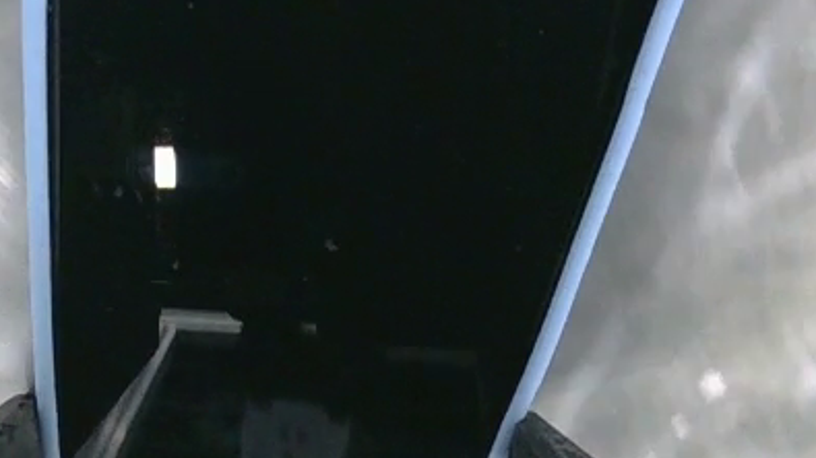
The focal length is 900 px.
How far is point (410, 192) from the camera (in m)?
0.118
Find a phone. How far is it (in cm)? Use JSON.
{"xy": [352, 9], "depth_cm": 10.6}
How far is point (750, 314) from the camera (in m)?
0.150
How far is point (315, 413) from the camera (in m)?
0.136
